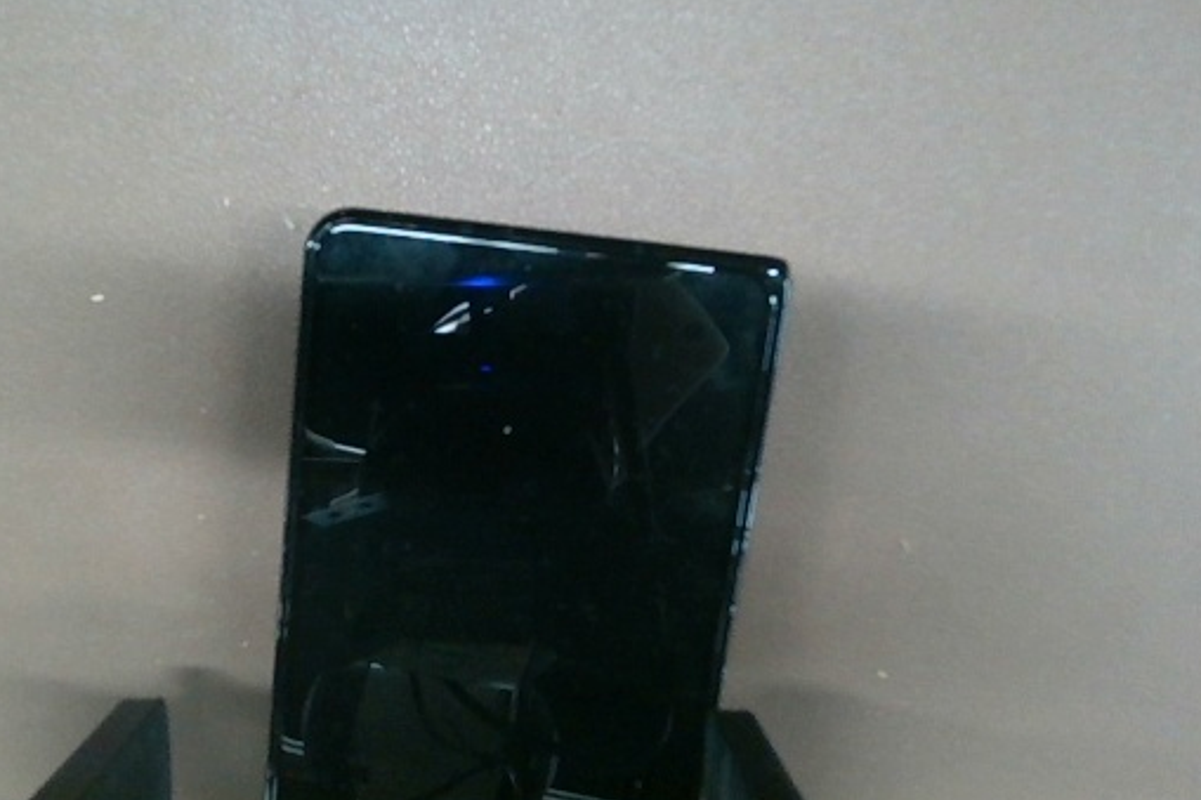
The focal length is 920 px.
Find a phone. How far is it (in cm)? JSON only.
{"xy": [534, 404], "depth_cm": 13.6}
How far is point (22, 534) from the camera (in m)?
0.15
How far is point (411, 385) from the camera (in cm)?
13.6
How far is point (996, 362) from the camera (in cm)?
14.3
